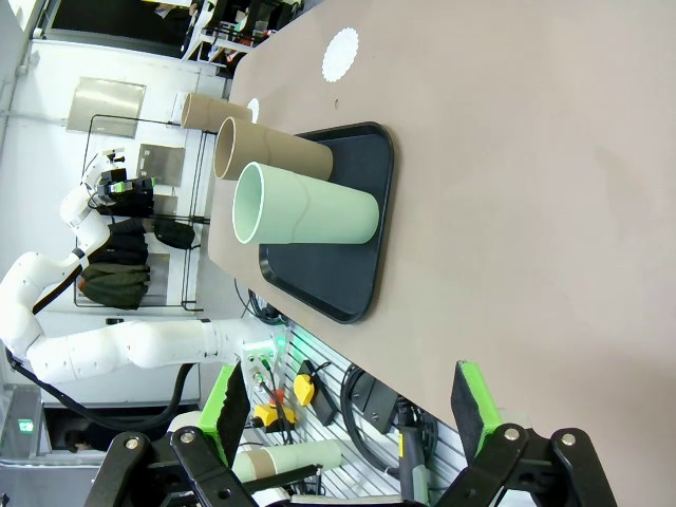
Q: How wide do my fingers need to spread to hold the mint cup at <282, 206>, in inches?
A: approx. 2.8 inches
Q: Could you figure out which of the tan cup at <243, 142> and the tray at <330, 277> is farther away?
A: the tray
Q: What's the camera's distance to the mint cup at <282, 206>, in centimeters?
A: approx. 37.7 centimeters
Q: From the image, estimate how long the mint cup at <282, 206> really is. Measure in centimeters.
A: approx. 17.0 centimeters
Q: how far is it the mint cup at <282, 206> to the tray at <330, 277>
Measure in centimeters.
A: approx. 19.2 centimeters
